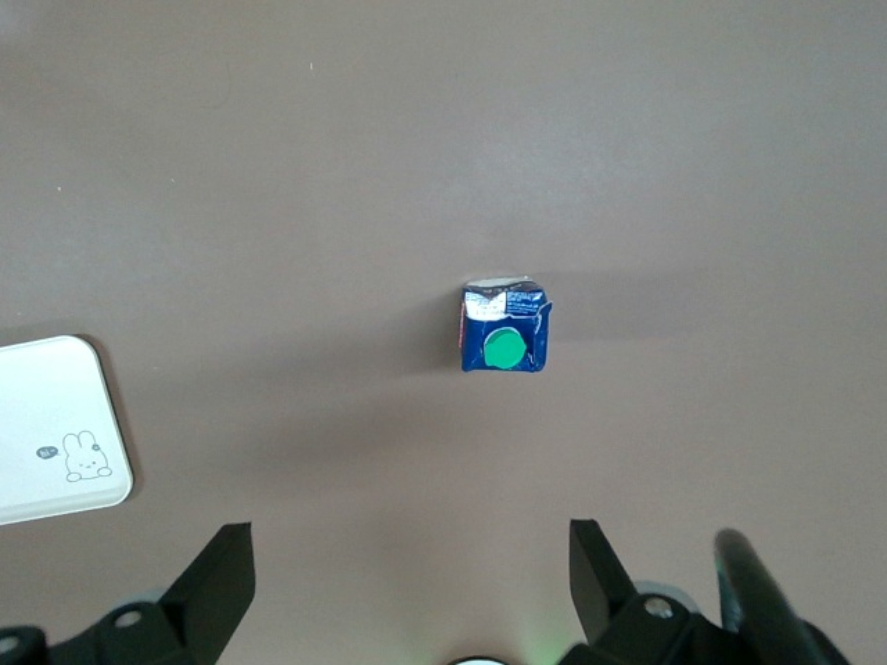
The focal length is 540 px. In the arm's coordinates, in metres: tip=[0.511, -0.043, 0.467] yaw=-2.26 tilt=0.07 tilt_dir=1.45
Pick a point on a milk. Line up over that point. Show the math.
Milk: at (503, 333)
Going straight down, the gripper lands at: (456, 325)
Offset right in the image ≈ 0.044 m
Offset up in the image ≈ 0.021 m
Image right, in the arm's axes = (cos(yaw), sin(yaw)) = (cos(-2.26), sin(-2.26)) = (-0.636, -0.772)
Image up, in the arm's axes = (-sin(yaw), cos(yaw)) = (0.772, -0.636)
Move = offset right × image right + offset up × image up = 0.044 × (-0.636, -0.772) + 0.021 × (0.772, -0.636) = (-0.012, -0.047) m
Goal = tip + move = (0.511, -0.043) + (-0.012, -0.047) = (0.499, -0.090) m
Length of the move = √((-0.012)² + (-0.047)²) = 0.049 m
Already lined up (within 0.02 m)? 0.049 ≥ 0.02, so no
